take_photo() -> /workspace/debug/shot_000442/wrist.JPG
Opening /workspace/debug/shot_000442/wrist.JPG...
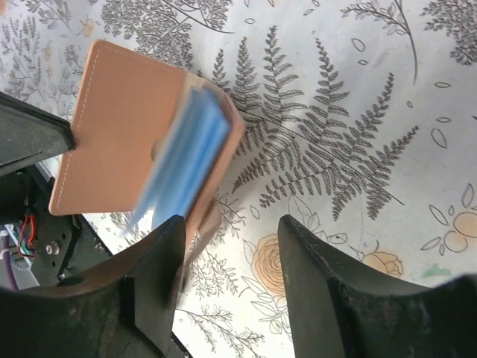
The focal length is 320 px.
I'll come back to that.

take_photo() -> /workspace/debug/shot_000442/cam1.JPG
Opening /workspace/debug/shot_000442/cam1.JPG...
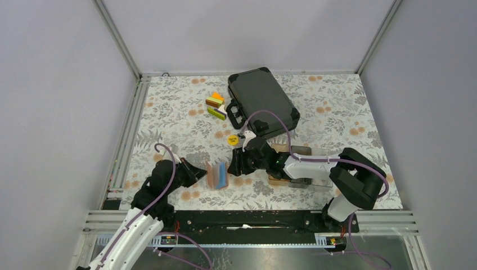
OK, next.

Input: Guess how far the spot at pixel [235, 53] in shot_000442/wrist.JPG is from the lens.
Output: 20.1 centimeters
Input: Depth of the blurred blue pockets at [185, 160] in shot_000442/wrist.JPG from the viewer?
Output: 16.6 centimeters
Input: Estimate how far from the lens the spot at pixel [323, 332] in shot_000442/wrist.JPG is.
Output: 7.4 centimeters
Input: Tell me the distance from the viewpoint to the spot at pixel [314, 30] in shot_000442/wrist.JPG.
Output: 17.4 centimeters
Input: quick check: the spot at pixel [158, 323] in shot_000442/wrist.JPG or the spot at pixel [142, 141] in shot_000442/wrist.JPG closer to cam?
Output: the spot at pixel [158, 323] in shot_000442/wrist.JPG
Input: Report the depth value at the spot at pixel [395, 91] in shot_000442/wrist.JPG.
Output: 15.6 centimeters
